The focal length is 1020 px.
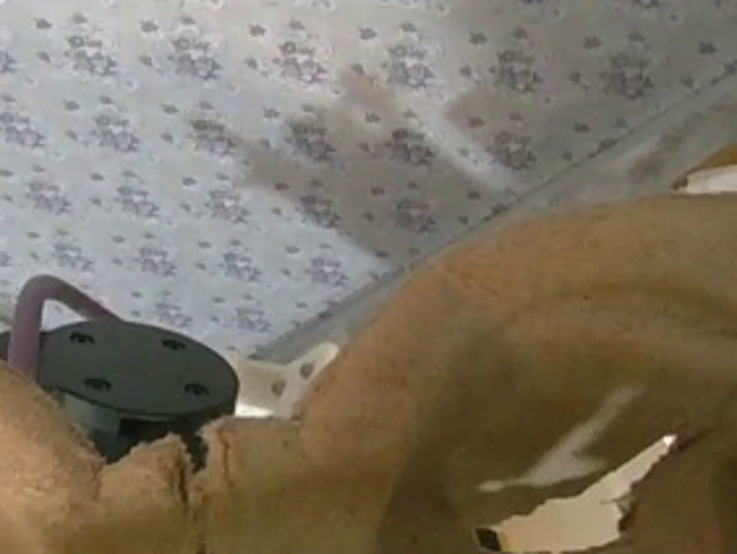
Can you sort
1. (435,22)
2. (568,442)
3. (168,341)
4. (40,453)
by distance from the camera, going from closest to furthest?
(40,453) → (568,442) → (168,341) → (435,22)

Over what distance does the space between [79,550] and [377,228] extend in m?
0.90

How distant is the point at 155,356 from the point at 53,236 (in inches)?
29.99

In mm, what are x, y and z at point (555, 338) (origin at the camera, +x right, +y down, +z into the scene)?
(17, 6, 97)

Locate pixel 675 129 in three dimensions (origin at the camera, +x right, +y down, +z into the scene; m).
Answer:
(0.236, -0.115, 0.823)

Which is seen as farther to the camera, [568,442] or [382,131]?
[382,131]

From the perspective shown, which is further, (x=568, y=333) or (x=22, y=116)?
(x=22, y=116)

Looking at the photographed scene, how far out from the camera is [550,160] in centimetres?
90.7

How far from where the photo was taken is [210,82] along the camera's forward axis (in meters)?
0.84

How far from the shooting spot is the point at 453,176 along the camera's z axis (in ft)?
3.03

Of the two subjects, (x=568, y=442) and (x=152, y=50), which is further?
(x=152, y=50)

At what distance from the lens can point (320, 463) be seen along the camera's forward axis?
0.286 feet

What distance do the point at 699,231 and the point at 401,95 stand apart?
2.518 ft

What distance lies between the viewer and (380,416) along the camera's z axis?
89 millimetres

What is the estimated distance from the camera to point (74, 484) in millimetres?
86

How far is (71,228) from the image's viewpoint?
986 mm

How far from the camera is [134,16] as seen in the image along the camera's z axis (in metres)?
0.79

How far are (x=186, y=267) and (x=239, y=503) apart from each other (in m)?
0.96

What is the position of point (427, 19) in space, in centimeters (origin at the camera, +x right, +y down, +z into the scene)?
(4.4, -19.9, 79.5)

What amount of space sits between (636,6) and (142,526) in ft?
2.51

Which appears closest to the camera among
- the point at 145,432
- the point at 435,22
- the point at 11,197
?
the point at 145,432

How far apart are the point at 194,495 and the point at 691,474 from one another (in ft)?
0.21

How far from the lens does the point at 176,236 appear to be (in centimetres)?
99.4
